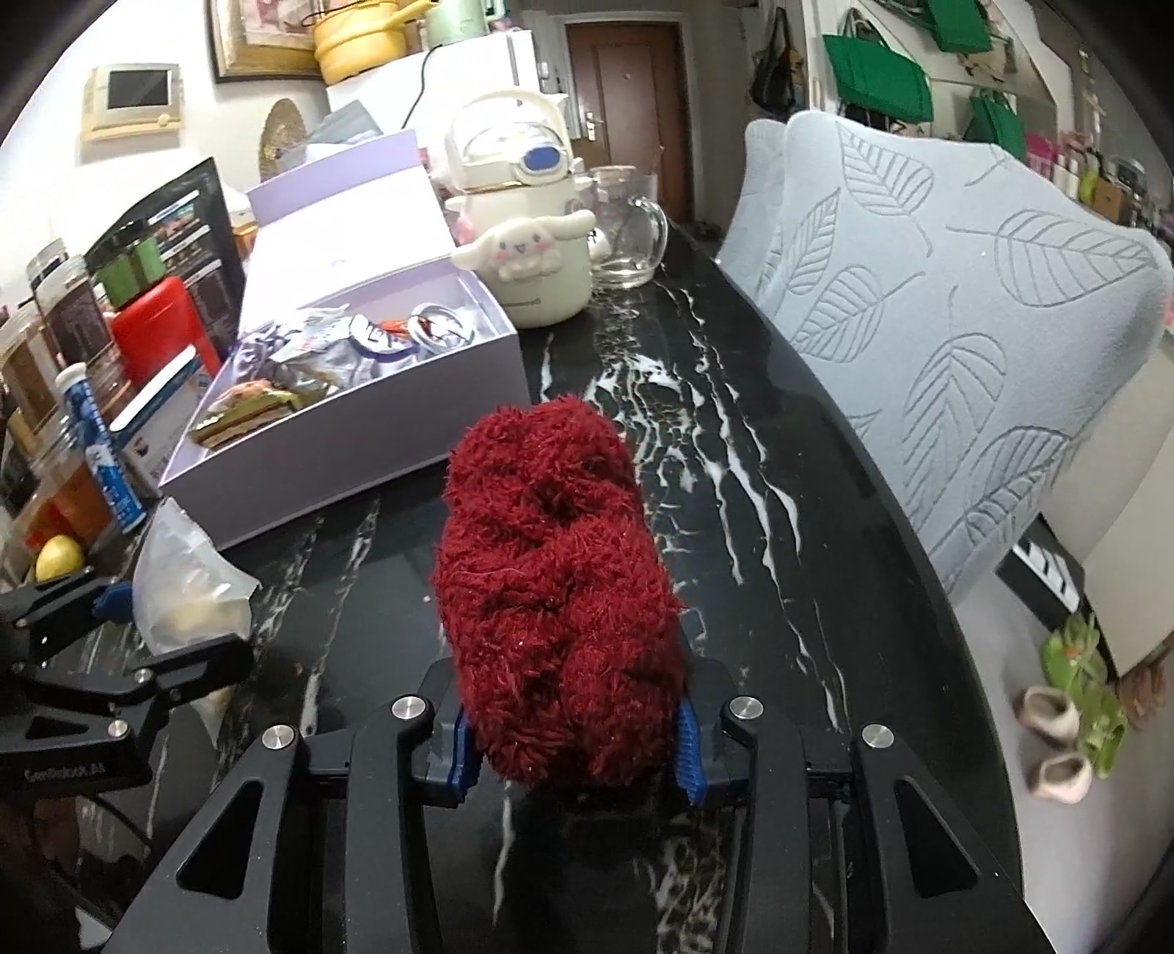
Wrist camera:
Query: If this photo were rotated 90 degrees counterclockwise, would the box located at (352, 227) end up nearer the top or bottom?
(A) top (B) bottom
Result: B
Query: Moving sideways at a steady speed, the box located at (352, 227) would exit the picture quickest by heading which way, right or left?
(A) right (B) left
Result: B
Query: Ranking the objects by how close they appear to the image's bottom edge, closest first, does the fuzzy red yarn roll rank above the white character kettle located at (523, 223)?
(A) no (B) yes
Result: B
Query: If a depth image from this camera shows near things brighter, would the white character kettle appear darker than the fuzzy red yarn roll?
(A) no (B) yes
Result: B
